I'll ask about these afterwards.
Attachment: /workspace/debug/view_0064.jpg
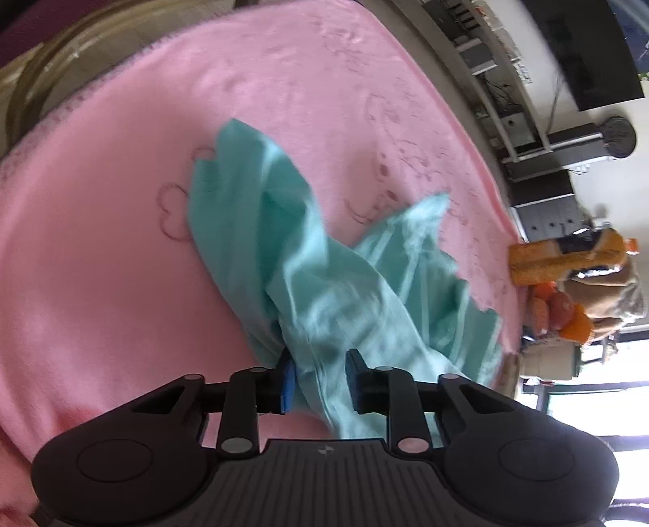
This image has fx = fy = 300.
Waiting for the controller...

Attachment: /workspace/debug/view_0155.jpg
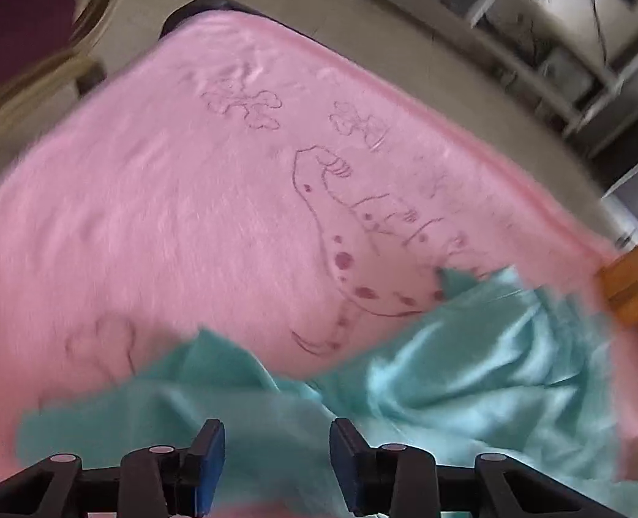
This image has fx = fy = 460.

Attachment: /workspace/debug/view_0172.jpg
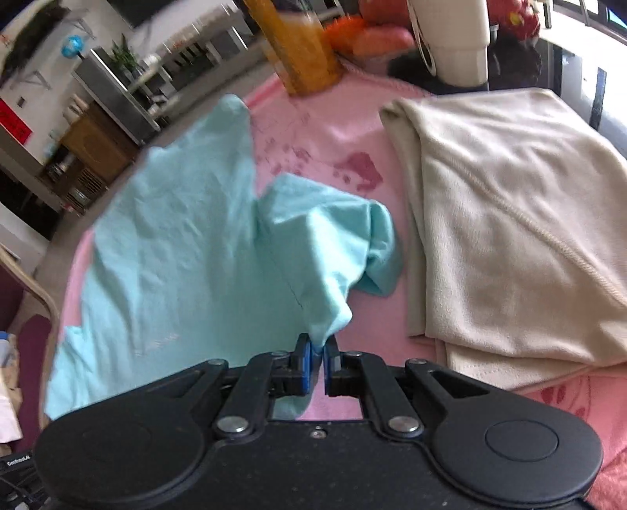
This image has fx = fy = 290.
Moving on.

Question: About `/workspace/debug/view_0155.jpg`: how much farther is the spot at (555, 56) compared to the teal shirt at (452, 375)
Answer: Around 1661 mm, I think.

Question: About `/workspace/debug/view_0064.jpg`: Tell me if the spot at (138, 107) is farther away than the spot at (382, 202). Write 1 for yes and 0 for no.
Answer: 0

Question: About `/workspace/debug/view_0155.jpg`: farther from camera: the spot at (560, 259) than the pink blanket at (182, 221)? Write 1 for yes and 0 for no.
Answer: 1

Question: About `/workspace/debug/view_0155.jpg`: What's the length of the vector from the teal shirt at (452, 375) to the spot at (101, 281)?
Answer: About 216 mm.

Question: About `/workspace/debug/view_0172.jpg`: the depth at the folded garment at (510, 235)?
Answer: It's roughly 140 mm from the lens.

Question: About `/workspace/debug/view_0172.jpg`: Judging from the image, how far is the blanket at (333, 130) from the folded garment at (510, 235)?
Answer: Best guess: 227 mm.

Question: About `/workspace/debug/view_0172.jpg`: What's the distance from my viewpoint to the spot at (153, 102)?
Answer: Depth: 1715 mm.

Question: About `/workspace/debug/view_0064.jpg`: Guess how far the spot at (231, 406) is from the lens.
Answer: That's 76 mm.

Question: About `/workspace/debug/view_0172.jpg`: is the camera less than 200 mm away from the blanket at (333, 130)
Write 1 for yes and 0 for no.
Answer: 0

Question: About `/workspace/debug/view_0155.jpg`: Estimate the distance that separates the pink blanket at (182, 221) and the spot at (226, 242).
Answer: roughly 30 mm

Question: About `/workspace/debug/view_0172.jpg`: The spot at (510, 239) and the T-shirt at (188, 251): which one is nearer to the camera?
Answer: The spot at (510, 239), it seems.

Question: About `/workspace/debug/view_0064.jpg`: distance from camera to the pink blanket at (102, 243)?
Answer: Approximately 130 mm.

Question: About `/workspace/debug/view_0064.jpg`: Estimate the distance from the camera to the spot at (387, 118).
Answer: Roughly 324 mm.

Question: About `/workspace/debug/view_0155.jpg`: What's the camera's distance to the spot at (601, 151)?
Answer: Estimated at 2140 mm.

